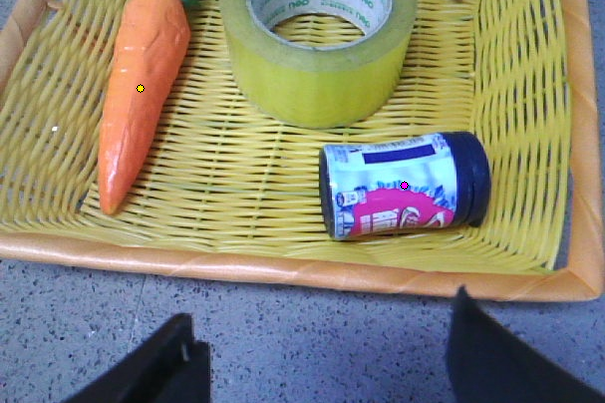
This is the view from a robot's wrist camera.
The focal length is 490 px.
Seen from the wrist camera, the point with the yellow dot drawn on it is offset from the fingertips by 10.2 cm left.
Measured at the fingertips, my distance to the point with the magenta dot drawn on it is 12.6 cm.
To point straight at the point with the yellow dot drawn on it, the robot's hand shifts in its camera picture up.
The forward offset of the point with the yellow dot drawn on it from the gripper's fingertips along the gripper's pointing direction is 18.4 cm.
